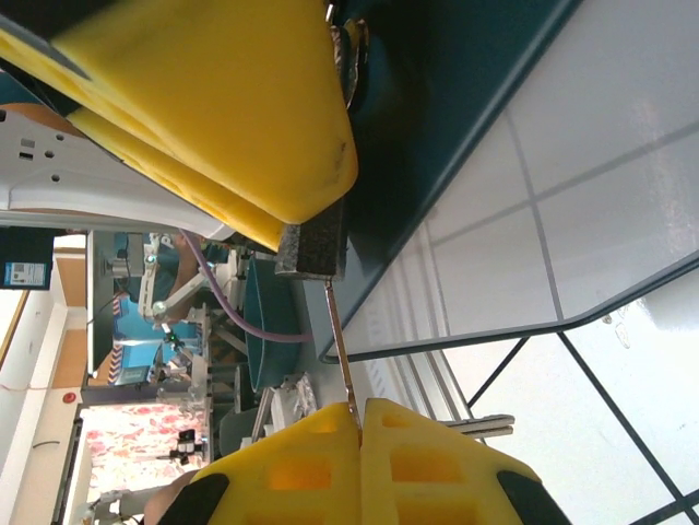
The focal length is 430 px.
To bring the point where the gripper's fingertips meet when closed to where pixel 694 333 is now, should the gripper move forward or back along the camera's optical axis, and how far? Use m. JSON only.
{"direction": "forward", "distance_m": 0.076}

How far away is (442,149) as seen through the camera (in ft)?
0.228

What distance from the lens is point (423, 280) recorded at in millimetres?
100

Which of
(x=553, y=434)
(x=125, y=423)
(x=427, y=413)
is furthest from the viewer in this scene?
(x=125, y=423)

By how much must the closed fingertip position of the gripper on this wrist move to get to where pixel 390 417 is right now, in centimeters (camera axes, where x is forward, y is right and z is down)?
(-1.2, 0.6, -0.6)

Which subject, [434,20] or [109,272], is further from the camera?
[109,272]

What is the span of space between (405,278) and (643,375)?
153 millimetres

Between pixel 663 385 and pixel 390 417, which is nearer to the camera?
pixel 390 417

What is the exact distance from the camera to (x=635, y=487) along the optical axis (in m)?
0.189

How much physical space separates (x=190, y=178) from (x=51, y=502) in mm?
4439

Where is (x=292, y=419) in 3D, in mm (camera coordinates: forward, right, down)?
(712, -94, 252)

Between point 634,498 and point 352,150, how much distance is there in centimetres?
21.2

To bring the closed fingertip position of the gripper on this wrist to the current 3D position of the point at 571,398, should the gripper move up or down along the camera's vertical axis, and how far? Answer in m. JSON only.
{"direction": "down", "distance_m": 0.034}

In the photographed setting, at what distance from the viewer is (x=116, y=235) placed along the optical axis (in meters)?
0.960

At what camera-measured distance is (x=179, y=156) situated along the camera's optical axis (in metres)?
0.062

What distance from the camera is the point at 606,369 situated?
0.667 feet

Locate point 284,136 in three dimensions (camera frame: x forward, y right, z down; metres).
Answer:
(0.062, -0.009, -0.019)

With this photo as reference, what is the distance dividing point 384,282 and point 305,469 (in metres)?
0.042

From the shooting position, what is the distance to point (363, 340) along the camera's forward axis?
0.400 feet

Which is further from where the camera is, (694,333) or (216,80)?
(694,333)

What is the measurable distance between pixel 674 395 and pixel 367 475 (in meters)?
0.174

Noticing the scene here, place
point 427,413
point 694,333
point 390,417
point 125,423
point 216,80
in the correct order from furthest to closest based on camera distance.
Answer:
point 125,423
point 427,413
point 694,333
point 390,417
point 216,80

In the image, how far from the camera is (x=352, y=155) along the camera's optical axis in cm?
6.9

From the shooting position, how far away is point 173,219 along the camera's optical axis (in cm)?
40.2

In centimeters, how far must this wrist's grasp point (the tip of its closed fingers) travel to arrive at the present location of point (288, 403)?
66.4

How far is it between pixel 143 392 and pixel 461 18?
3.921 meters

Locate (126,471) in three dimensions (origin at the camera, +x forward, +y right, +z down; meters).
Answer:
(3.419, -1.785, 1.638)
